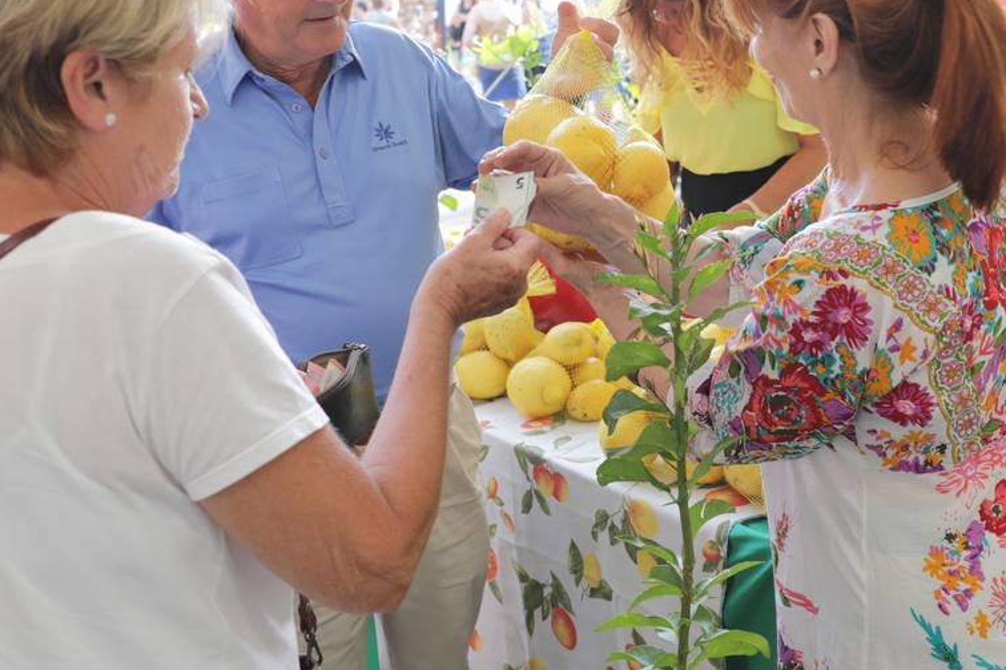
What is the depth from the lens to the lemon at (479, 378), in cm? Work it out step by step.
Edge pixels: (455, 372), (509, 372)
Physical size parallel to the image plane ≈ 10.6 cm
Size in the image = 509 - 455 = 54 px
Focal length ≈ 1090 px
Depth = focal length × physical size / size in the image = 1090 × 10.6 / 54 = 214.0 cm
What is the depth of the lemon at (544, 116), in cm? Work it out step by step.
Edge pixels: (505, 144), (553, 97)
Physical size parallel to the image plane ≈ 9.6 cm
Size in the image = √((553 - 505)² + (144 - 97)²) = 67 px
Depth = focal length × physical size / size in the image = 1090 × 9.6 / 67 = 156.2 cm
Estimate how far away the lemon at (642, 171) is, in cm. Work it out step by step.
Edge pixels: (644, 139), (644, 211)
Physical size parallel to the image plane ≈ 10.2 cm
Size in the image = 211 - 139 = 72 px
Depth = focal length × physical size / size in the image = 1090 × 10.2 / 72 = 154.4 cm
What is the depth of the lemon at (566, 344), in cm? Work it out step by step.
Edge pixels: (535, 351), (597, 351)
Physical size parallel to the image plane ≈ 11.5 cm
Size in the image = 597 - 535 = 62 px
Depth = focal length × physical size / size in the image = 1090 × 11.5 / 62 = 202.2 cm
